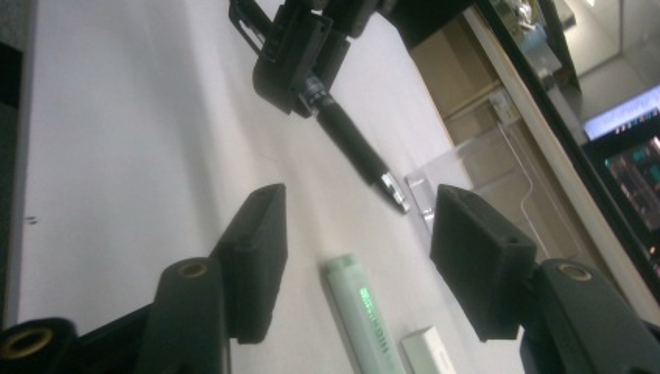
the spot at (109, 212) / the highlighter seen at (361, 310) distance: 134 millimeters
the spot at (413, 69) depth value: 565 millimeters
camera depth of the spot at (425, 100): 535 millimeters
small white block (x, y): (428, 351)
